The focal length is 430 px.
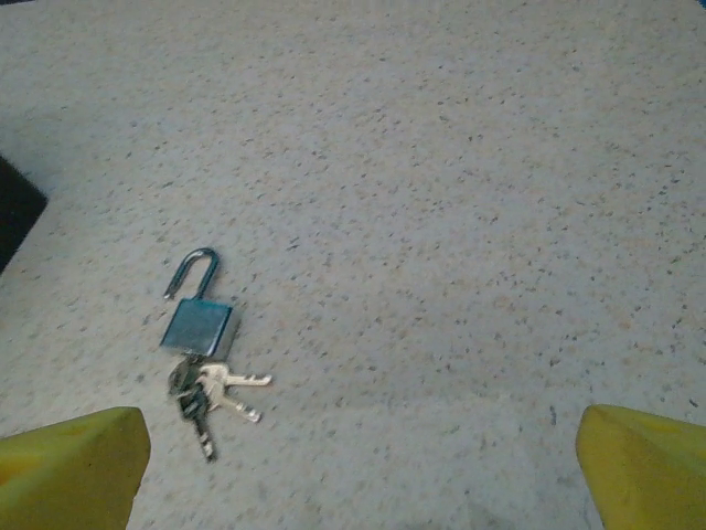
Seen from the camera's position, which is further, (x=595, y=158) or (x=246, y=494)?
(x=595, y=158)

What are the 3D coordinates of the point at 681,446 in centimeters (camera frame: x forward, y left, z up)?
(7.1, -5.4, -2.9)

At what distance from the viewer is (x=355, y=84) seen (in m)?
0.313

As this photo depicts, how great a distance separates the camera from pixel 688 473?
0.064 metres

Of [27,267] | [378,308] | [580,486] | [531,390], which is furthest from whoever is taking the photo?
[27,267]

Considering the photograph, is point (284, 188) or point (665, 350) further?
point (284, 188)

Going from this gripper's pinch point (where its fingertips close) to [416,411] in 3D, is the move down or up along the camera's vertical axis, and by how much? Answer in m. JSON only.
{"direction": "down", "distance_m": 0.028}

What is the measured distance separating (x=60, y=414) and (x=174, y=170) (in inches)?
6.22

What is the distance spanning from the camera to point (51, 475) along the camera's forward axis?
6.7 cm

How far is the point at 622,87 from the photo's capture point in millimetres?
284

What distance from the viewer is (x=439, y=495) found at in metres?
0.172

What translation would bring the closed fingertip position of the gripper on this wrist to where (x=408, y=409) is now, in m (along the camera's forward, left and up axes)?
(0.098, -0.023, -0.027)

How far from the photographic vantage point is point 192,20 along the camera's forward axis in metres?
0.383

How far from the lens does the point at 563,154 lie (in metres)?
0.259

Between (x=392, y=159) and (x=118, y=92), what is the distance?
231 mm

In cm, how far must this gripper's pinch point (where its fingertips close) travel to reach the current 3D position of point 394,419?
10.2

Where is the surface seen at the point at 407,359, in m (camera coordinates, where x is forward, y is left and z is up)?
(0.202, -0.025, -0.042)

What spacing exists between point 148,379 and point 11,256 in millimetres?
133

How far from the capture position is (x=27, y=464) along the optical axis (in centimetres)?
6.9

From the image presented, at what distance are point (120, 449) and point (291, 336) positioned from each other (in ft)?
0.426

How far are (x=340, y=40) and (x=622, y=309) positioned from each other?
0.928 ft

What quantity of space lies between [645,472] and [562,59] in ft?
1.029

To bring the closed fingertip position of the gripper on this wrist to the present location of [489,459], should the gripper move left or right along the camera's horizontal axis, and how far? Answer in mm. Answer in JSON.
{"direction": "right", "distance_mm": 54}

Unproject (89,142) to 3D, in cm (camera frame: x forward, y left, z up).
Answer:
(30.7, 19.0, 9.1)

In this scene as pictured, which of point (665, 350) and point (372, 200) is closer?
point (665, 350)

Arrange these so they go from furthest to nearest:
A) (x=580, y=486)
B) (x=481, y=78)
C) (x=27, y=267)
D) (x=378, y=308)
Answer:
(x=481, y=78), (x=27, y=267), (x=378, y=308), (x=580, y=486)

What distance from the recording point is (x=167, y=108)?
1.047 ft
